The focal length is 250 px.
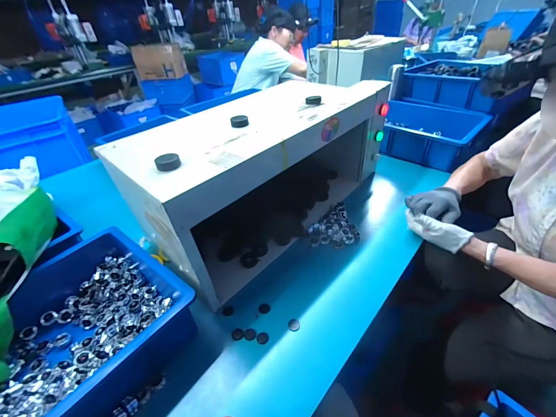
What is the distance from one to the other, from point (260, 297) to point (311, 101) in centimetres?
46.5

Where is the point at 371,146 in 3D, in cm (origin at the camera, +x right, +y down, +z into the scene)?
(27.8, -18.3, 75.4)

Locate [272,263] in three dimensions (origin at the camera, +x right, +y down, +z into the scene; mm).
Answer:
(-12, 127, 591)

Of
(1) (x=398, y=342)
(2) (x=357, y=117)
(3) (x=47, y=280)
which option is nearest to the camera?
(3) (x=47, y=280)

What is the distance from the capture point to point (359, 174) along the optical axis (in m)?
0.788

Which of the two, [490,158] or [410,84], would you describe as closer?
[490,158]

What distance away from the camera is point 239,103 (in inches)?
25.18

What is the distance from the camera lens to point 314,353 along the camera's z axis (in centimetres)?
43.2

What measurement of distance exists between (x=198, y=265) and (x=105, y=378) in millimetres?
182

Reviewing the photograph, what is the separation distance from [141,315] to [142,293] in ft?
0.219

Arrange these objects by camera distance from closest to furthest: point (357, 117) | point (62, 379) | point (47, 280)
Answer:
point (62, 379)
point (47, 280)
point (357, 117)

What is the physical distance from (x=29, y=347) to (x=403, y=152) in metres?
1.074

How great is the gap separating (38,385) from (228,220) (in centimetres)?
42.0

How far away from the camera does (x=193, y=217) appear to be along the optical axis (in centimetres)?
38.0

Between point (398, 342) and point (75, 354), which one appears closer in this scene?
point (75, 354)

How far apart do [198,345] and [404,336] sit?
0.784 metres

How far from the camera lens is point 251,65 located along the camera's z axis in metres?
1.594

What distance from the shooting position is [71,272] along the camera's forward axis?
1.670 ft

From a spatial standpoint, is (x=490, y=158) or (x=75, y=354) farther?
(x=490, y=158)

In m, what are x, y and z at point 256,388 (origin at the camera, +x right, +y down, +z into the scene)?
(-0.034, 0.285, 0.404)

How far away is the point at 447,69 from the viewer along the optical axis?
1.125 meters

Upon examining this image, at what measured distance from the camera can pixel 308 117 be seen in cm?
53.5

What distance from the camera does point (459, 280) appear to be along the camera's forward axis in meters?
0.593
